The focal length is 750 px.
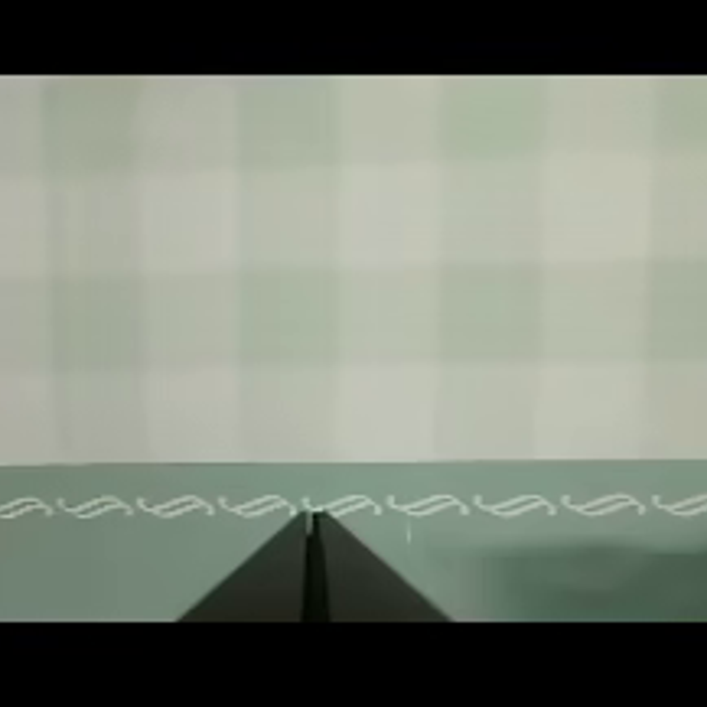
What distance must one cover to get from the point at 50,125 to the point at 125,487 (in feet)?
0.520

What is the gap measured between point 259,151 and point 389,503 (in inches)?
6.27

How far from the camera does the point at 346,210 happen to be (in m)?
0.313

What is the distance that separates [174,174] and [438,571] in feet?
0.670

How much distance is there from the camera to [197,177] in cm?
31.3

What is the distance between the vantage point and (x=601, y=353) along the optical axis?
0.317 m

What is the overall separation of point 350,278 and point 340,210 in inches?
1.12

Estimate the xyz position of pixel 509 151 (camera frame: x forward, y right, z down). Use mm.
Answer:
(310, 63, -81)

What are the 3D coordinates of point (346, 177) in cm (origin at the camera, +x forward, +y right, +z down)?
(31.2, -0.3, -7.3)

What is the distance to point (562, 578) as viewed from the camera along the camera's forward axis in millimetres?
323

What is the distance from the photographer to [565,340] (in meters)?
0.316

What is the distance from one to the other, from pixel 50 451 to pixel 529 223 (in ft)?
0.747

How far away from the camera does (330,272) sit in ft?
1.034

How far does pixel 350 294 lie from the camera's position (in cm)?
31.6

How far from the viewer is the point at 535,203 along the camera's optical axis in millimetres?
312

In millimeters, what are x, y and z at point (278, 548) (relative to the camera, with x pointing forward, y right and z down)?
(164, -17, 44)

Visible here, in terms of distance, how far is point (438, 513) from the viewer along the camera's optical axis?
324 millimetres

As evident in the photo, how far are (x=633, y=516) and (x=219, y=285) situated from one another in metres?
0.201
